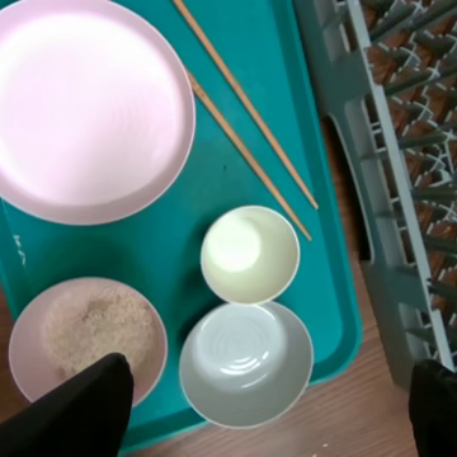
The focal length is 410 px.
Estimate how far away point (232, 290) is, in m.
0.317
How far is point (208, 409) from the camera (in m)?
0.368
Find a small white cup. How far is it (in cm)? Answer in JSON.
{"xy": [250, 249], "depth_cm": 32.0}
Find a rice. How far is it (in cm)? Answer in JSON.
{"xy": [100, 324], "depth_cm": 36.0}
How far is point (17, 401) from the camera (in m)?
0.364
